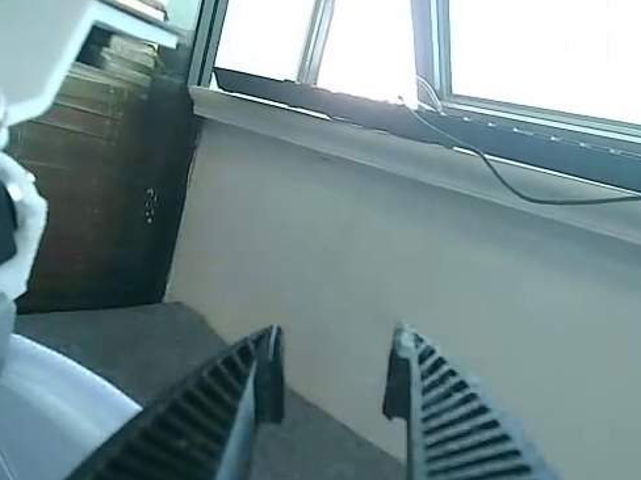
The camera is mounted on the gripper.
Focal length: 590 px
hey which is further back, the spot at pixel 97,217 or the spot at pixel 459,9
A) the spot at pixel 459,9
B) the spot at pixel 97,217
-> A) the spot at pixel 459,9
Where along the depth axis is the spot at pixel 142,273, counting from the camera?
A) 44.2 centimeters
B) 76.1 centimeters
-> B) 76.1 centimeters
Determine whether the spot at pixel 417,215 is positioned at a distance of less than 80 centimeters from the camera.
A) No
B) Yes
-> B) Yes
